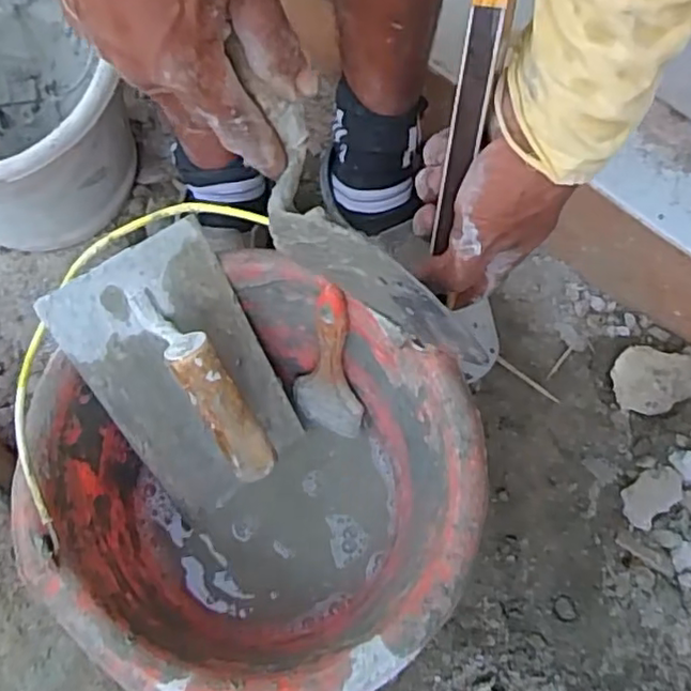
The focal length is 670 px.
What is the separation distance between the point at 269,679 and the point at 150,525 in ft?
0.663

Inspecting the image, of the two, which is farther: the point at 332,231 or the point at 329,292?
the point at 329,292

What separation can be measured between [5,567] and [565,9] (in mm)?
487

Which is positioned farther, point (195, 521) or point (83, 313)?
point (195, 521)

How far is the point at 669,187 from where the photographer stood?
583mm

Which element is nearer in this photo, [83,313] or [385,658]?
[385,658]

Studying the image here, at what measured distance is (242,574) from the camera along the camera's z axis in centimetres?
51.5

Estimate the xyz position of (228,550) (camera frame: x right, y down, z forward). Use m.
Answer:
(-0.091, 0.160, 0.523)

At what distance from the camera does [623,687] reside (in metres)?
0.537

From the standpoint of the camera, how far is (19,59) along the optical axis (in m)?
0.695

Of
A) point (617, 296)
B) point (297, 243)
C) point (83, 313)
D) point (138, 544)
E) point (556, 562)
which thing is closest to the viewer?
point (297, 243)

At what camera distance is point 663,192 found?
1.905 feet

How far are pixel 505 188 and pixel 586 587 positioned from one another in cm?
37.4

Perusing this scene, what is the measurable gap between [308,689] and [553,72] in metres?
0.335

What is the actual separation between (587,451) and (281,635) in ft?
1.017

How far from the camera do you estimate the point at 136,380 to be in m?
0.471

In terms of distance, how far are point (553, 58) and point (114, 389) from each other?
34.0cm

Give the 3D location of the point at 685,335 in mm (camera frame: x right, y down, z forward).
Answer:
(316, -9, 625)

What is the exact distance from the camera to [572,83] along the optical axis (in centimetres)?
30.6

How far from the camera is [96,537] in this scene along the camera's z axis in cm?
43.8

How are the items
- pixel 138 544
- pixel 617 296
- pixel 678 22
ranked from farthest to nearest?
pixel 617 296 → pixel 138 544 → pixel 678 22

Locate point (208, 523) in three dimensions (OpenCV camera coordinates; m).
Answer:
(-0.108, 0.140, 0.528)

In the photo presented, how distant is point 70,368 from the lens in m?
0.442
